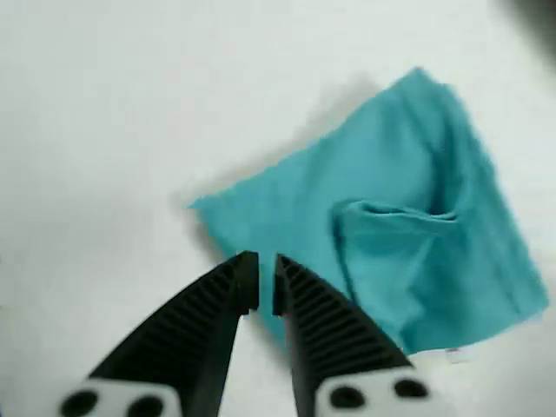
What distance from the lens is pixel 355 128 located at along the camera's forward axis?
0.246 m

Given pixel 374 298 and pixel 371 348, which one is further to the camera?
pixel 374 298

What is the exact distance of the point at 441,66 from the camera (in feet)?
0.798

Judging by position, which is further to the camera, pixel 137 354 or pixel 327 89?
pixel 327 89

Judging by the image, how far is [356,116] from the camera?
0.246 meters

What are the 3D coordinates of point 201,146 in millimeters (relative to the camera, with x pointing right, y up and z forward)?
(-49, 40, 254)

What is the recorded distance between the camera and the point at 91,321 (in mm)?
263

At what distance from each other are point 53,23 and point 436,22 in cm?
24.6

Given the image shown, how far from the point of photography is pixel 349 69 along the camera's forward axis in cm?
24.7

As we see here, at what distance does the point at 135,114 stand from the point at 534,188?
0.256 meters

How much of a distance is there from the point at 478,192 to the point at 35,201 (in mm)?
285

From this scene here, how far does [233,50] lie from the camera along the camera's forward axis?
0.251 metres

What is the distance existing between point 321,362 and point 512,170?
216 mm

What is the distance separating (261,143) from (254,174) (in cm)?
2.0

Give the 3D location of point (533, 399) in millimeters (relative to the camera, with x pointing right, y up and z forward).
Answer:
(164, -123, 250)

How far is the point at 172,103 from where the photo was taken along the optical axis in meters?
0.255

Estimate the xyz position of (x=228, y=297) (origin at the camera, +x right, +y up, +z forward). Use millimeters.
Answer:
(-13, -24, 105)

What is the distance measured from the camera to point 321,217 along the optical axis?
247mm

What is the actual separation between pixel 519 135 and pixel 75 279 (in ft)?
0.981

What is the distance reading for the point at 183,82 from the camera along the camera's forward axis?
254 millimetres
